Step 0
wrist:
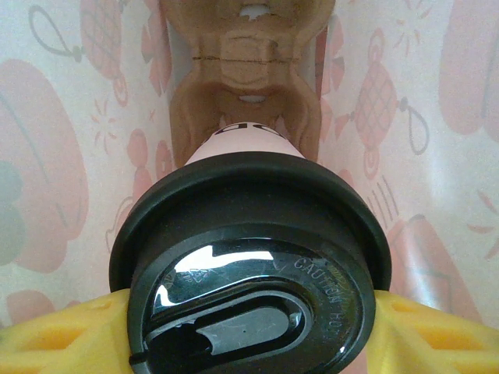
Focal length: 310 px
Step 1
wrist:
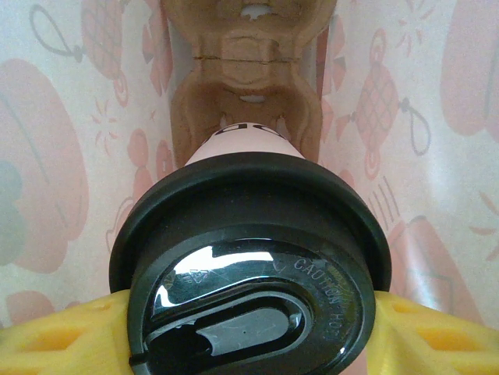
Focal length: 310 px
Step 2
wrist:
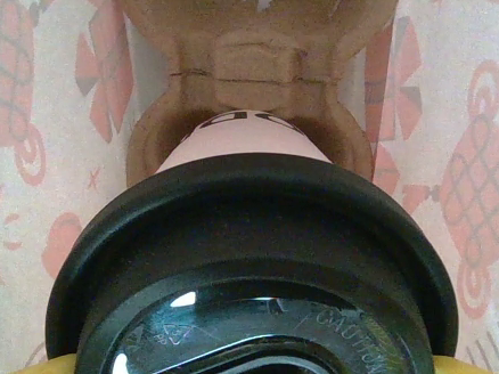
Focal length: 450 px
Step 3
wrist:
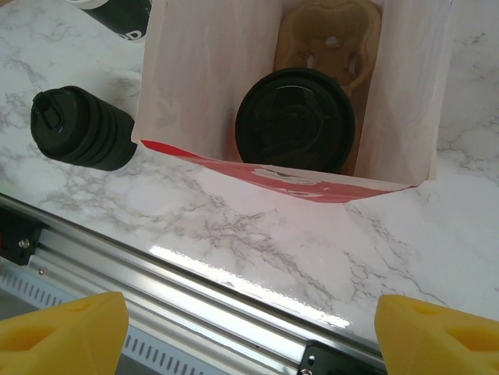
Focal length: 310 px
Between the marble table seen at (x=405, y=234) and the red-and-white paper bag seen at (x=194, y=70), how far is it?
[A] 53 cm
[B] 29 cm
[B]
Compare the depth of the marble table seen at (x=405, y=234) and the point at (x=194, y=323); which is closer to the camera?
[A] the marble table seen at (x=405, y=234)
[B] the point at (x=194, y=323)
[A]
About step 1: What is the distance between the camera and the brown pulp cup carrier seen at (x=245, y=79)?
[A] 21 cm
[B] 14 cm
[A]
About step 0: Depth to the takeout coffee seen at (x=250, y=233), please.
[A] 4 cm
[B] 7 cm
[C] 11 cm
[B]
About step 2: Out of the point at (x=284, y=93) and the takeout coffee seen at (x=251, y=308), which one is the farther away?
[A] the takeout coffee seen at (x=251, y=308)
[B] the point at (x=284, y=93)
[B]
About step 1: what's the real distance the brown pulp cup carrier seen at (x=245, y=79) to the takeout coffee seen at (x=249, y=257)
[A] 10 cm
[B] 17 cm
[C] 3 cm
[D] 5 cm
[B]
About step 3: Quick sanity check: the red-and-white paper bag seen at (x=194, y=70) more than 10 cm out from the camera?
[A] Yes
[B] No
[A]
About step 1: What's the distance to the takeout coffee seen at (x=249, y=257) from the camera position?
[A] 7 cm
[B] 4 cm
[A]
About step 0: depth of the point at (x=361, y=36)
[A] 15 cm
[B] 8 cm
[A]
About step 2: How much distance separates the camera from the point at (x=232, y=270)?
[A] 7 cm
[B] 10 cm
[A]
